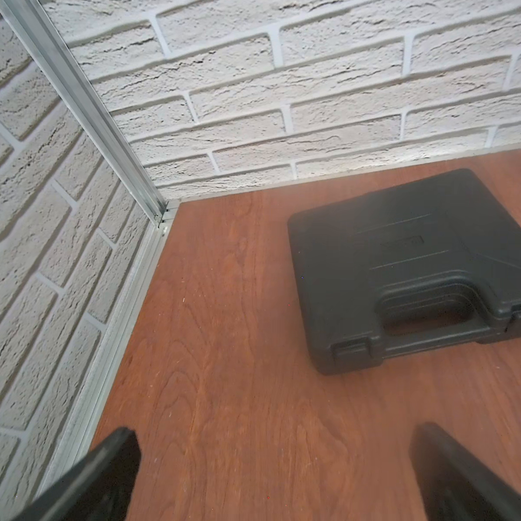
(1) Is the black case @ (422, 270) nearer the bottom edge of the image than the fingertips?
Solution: no
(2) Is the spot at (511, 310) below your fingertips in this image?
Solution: no
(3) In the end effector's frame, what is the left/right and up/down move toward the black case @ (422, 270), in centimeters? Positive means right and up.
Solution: (14.1, -4.5)
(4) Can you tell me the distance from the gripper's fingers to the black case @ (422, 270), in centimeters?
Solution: 24.3
